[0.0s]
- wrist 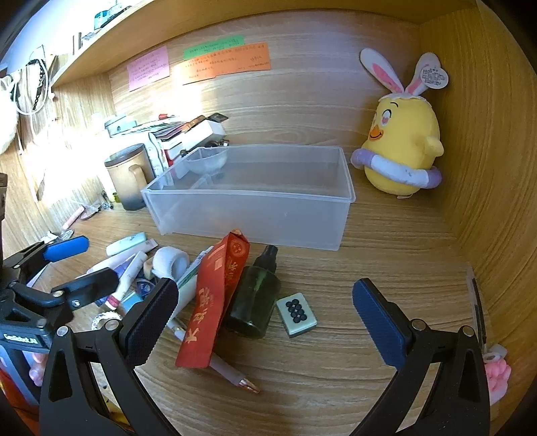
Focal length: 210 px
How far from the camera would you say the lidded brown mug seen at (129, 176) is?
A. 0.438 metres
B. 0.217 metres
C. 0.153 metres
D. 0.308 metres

D.

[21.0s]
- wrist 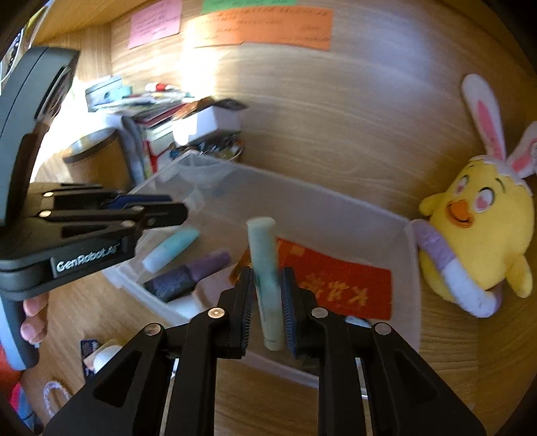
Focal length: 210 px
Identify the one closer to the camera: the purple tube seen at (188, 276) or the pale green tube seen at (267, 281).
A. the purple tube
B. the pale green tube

B.

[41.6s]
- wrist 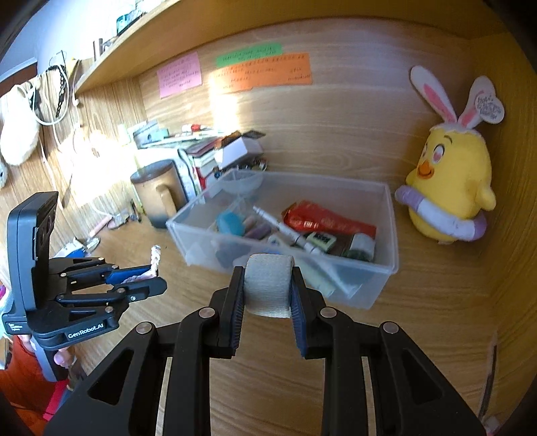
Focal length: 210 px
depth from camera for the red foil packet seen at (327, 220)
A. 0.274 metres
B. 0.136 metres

A.

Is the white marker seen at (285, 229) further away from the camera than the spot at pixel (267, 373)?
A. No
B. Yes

B.

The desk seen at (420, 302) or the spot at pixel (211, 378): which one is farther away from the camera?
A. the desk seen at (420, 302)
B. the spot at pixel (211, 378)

A.

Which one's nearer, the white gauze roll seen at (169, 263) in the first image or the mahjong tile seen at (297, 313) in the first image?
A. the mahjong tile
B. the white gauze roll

A.

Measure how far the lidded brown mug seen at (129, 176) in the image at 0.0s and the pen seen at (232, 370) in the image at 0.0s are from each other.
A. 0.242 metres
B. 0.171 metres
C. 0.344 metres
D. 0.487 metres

C.

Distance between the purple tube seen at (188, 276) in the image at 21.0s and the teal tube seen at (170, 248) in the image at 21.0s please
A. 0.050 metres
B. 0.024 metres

A.

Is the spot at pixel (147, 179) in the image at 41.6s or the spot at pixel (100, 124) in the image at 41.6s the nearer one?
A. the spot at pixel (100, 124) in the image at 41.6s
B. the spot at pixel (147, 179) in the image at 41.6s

B.

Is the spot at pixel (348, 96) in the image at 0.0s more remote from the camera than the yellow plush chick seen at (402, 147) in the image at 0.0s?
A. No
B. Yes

B.

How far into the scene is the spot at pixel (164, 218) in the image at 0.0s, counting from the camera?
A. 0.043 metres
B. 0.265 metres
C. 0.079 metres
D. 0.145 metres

B.

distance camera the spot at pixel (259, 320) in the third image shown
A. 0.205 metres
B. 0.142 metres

A.

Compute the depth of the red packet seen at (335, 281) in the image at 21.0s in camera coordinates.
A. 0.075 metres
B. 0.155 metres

B.

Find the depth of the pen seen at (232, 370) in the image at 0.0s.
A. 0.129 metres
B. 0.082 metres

A.

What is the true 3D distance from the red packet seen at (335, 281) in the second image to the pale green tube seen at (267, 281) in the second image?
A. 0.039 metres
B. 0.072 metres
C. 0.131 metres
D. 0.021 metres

B.

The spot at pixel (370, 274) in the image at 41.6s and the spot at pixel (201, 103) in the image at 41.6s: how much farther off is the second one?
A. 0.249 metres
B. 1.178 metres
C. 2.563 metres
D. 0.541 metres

A.

